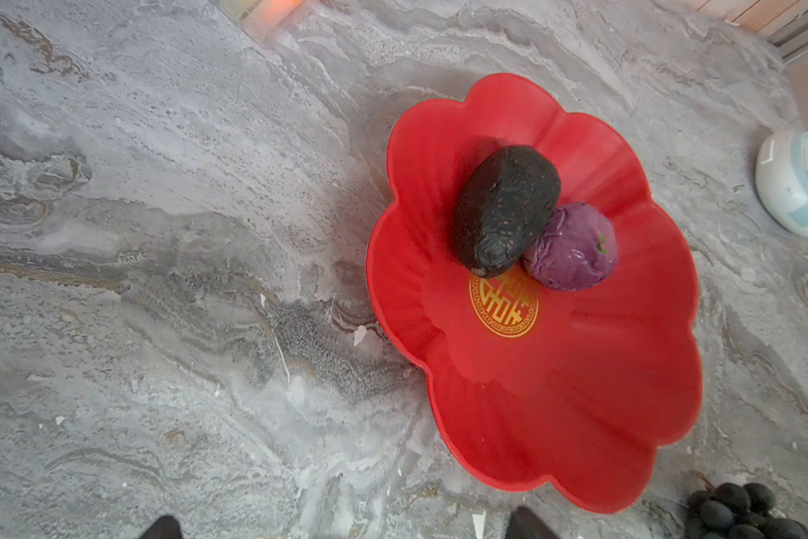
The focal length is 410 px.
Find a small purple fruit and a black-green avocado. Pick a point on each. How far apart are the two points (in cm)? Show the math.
Small purple fruit: at (570, 257), depth ≈ 26.1 cm
Black-green avocado: at (509, 195), depth ≈ 24.6 cm
Offset across the image ≈ 5.6 cm
Depth offset = 26.1 − 24.6 = 1.5 cm
Straight-line distance = √(offset across the image² + depth offset²) = √(5.6² + 1.5²) = 5.8 cm
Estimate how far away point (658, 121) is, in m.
0.41
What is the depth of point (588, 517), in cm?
27.8
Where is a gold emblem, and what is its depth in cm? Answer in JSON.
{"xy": [505, 298], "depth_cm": 29.1}
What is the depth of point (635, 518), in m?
0.29
